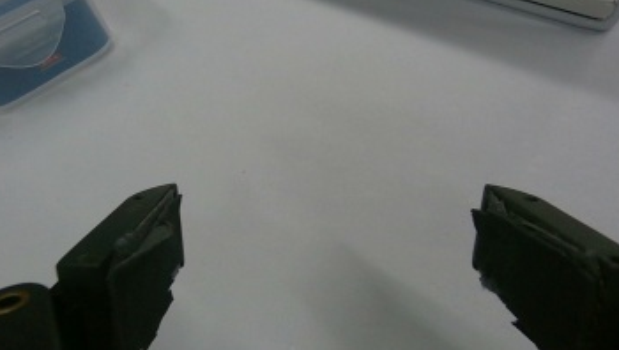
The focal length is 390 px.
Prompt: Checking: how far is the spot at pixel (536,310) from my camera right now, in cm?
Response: 7.5 cm

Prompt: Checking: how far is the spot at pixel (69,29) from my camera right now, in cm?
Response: 20.0 cm

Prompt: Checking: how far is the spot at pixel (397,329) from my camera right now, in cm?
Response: 13.2 cm

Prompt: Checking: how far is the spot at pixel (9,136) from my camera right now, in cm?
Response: 19.3 cm

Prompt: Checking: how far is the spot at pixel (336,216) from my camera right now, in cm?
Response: 15.7 cm

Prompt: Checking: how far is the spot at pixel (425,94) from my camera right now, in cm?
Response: 18.8 cm

